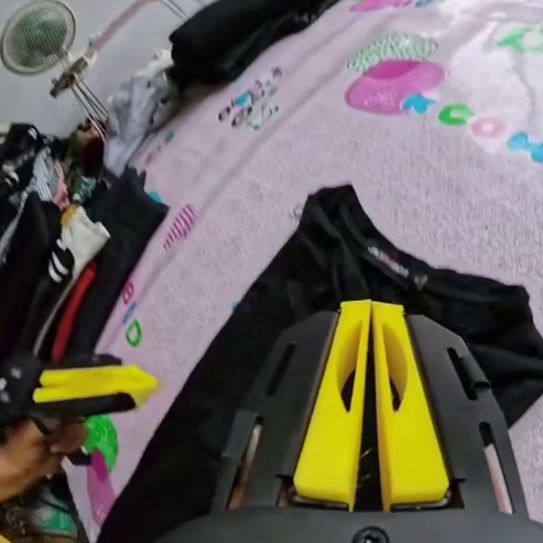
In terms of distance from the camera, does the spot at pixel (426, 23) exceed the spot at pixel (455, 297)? Yes
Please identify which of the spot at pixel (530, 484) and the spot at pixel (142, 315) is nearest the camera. spot at pixel (530, 484)
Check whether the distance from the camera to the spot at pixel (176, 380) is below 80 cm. Yes
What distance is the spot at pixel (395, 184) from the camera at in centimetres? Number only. 28.9
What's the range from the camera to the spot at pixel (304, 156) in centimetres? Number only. 38.9
